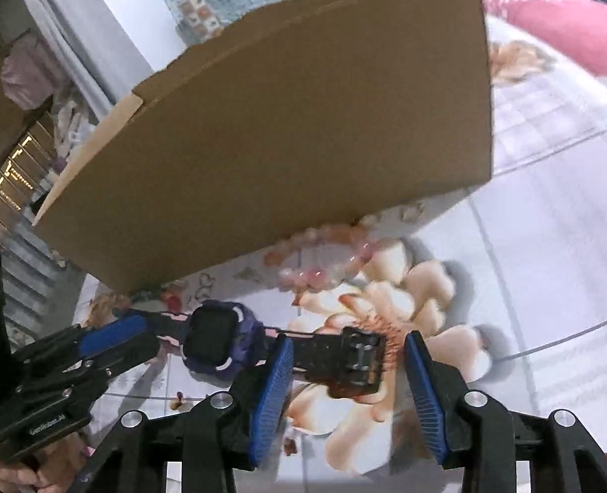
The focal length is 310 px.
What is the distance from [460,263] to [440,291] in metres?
0.017

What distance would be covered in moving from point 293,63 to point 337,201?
0.251ft

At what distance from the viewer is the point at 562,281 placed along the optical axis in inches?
3.87

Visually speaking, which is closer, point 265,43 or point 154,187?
point 265,43

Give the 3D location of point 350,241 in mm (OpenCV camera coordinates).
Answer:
(24, -3, 158)

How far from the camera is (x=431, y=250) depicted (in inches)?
5.40

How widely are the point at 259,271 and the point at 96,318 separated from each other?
0.557 feet

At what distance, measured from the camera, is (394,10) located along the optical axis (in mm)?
77

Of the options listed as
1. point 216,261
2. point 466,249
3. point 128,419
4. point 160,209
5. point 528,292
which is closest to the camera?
point 128,419

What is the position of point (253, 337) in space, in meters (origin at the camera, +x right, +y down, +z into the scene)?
(-0.025, 0.043, 0.143)

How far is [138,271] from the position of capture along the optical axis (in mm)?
199

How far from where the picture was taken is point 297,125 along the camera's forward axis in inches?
4.63

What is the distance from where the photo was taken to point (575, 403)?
0.233ft

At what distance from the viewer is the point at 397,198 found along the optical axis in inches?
6.05

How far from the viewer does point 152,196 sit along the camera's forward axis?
144mm

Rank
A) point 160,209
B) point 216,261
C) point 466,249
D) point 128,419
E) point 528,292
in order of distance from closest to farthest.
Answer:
point 128,419
point 528,292
point 466,249
point 160,209
point 216,261

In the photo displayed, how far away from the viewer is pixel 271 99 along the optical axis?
0.107 m

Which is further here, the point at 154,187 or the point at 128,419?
the point at 154,187

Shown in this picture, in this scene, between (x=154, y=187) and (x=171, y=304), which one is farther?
(x=171, y=304)

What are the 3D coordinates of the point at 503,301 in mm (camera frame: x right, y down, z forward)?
(84, 22, 109)

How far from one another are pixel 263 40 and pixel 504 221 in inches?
5.17

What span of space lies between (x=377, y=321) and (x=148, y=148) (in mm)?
127

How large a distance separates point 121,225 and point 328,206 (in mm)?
120
